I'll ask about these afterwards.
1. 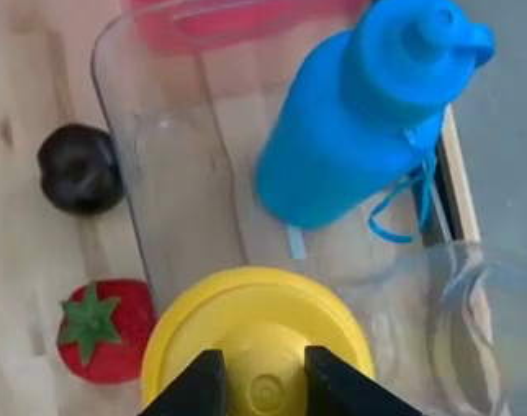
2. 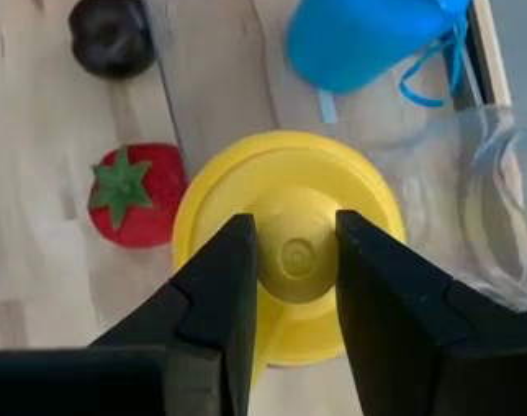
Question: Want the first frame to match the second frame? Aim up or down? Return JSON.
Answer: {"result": "down"}

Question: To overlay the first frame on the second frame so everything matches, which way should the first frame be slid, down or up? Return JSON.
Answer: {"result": "up"}

